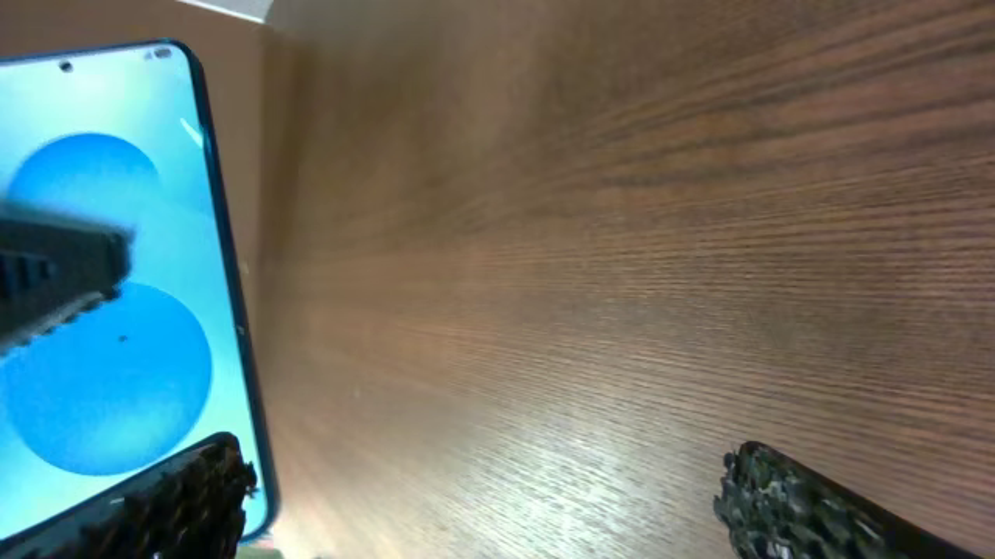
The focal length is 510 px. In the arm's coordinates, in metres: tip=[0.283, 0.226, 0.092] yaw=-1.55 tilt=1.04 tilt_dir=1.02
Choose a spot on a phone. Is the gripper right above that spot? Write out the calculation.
Phone: at (122, 387)
Where the gripper would land: (769, 405)
Gap right in the picture ≈ -0.106 m
Gap up in the picture ≈ 0.005 m
Picture right, in the arm's axes = (cos(yaw), sin(yaw)) = (cos(-1.55), sin(-1.55)) = (0.021, -1.000)
Picture up, in the arm's axes = (-sin(yaw), cos(yaw)) = (1.000, 0.021)
Move = gap right × picture right + gap up × picture up = -0.106 × (0.021, -1.000) + 0.005 × (1.000, 0.021) = (0.003, 0.106) m
New position = tip + move = (0.283, 0.226) + (0.003, 0.106) = (0.286, 0.332) m
Length of the move = √(0.003² + 0.106²) = 0.106 m
Lined up (within 0.02 m)? 0.106 ≥ 0.02, so no
